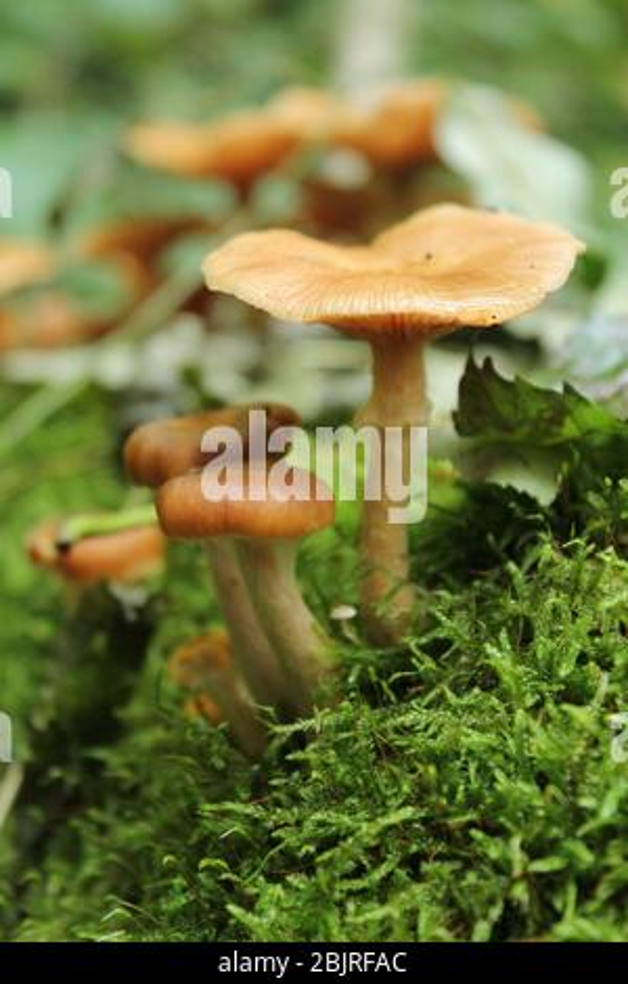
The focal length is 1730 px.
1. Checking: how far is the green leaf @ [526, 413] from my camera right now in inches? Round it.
12 inches
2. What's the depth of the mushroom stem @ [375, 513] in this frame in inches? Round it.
12 inches
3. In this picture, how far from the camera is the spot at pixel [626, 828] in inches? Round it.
10 inches
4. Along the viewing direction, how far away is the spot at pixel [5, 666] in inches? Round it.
15 inches
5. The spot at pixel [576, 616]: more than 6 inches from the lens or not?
yes
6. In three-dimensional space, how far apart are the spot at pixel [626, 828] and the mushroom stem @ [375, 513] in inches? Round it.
3 inches
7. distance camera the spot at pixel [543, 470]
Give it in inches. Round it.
12 inches
